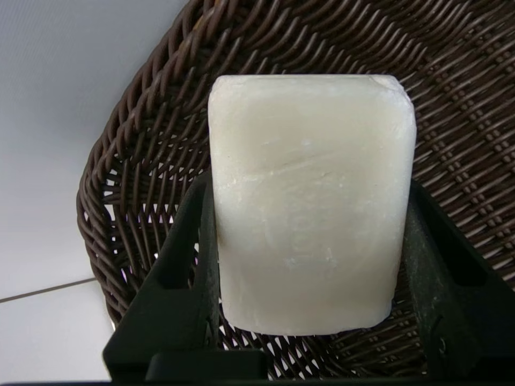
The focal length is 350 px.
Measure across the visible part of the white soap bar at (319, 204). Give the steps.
Actual span ≈ 6.1 cm
Endpoints: (215, 205), (407, 204)
Span in the image = √((407 − 215)² + (205 − 204)²) = 192 px
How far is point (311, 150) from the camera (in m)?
0.101
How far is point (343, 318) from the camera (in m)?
0.117
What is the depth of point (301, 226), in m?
0.108
